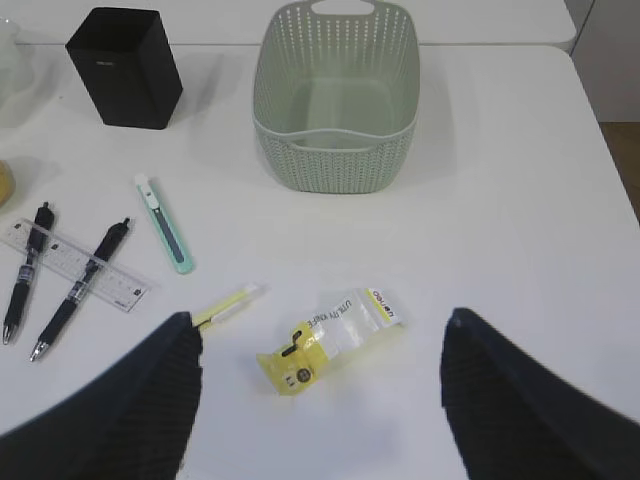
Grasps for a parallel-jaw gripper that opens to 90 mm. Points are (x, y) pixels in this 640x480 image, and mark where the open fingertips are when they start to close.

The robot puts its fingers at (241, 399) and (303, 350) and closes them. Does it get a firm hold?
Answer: No

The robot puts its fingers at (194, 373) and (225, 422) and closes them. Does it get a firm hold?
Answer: No

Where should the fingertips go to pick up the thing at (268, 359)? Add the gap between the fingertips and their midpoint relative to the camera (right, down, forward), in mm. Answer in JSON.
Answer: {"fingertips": [[242, 372], [299, 375]], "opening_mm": 45, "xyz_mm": [-40, 120, 386]}

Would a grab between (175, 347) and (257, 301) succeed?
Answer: No

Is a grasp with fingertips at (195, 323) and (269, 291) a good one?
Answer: Yes

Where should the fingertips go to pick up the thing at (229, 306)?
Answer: [[224, 293], [242, 322]]

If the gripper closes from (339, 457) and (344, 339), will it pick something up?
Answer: No

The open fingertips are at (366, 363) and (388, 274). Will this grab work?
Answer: No

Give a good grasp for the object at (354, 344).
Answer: [[325, 302], [364, 364]]

